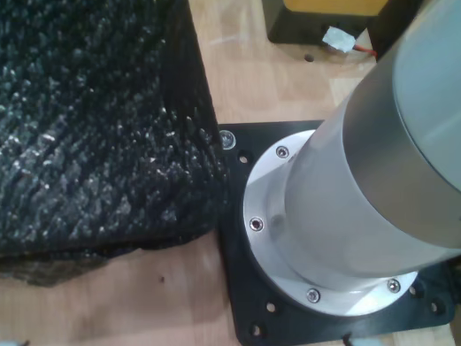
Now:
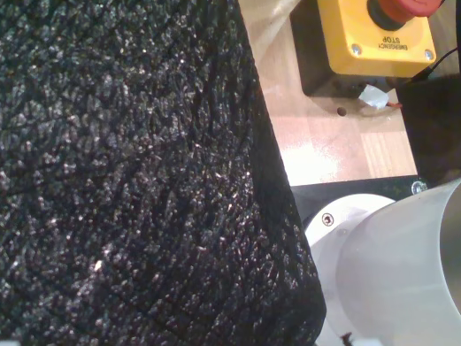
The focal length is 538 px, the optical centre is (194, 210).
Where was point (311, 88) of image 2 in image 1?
[274, 32]
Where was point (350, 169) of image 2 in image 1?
[315, 110]
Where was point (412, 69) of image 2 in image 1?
[374, 5]
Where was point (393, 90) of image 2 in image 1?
[364, 36]
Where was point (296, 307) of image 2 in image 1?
[196, 190]
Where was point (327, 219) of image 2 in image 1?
[282, 151]
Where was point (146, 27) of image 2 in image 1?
out of view
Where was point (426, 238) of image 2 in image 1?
[336, 127]
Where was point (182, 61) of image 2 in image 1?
out of view
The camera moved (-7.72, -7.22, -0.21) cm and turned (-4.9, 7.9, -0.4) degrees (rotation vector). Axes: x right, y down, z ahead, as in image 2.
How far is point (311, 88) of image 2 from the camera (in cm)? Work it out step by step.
In image 1: (274, 32)
Lens distortion: small
Corrected for the turn = (274, 32) rotated by (4.9, -7.9, 0.4) degrees = (202, -18)
Disparity in x = 202 - 311 = -109 px
Pixels from centre = 202 - 194 = 8 px
Depth = (focal length * move right - pixels from centre * move ahead) / disparity = (538 * (-7.72) - 8 * (-0.21)) / (-109) = (-4153.36 - (-1.68)) / (-109) = -4151.68 / (-109) = 38.1 cm
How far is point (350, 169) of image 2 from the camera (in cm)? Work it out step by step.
In image 1: (315, 110)
Lens distortion: small
Corrected for the turn = (315, 110) rotated by (4.9, -7.9, 0.4) degrees = (241, 65)
Disparity in x = 241 - 350 = -109 px
Pixels from centre = 241 - 194 = 47 px
Depth = (focal length * move right - pixels from centre * move ahead) / disparity = (538 * (-7.72) - 47 * (-0.21)) / (-109) = (-4153.36 - (-9.87)) / (-109) = -4143.49 / (-109) = 38.0 cm
